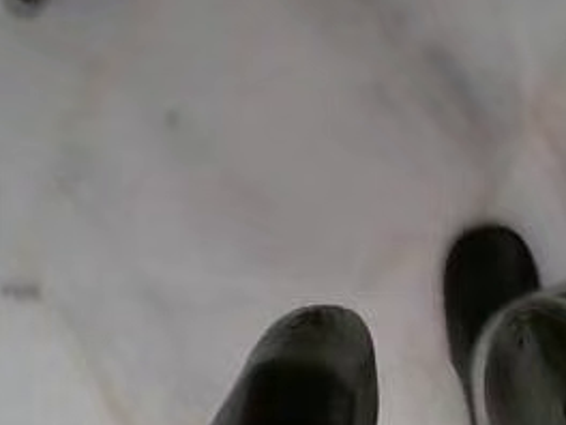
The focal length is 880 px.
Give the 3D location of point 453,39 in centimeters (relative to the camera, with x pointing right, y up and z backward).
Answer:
(12.7, 12.8, -65.0)

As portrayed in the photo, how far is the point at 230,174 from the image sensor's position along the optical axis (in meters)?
0.681

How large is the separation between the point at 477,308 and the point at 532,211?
82 millimetres

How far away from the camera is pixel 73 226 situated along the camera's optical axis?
70.9 centimetres

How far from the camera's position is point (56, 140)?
2.357 feet

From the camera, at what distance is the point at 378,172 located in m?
0.657

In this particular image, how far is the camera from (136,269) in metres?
0.695

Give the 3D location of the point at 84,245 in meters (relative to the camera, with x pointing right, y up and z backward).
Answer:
(-0.156, -0.027, -0.706)

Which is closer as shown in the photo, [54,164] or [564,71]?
[564,71]

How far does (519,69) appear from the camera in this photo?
0.638 meters

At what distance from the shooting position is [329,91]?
0.668 m

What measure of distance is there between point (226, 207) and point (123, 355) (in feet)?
0.469

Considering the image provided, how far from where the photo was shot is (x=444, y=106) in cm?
64.9

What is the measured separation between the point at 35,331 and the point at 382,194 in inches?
11.78

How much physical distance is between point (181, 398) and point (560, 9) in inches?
16.18

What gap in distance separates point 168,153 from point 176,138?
0.53 inches

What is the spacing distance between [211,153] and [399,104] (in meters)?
0.150

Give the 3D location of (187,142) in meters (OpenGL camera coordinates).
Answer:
(-0.073, 0.053, -0.690)

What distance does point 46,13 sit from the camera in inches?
28.91
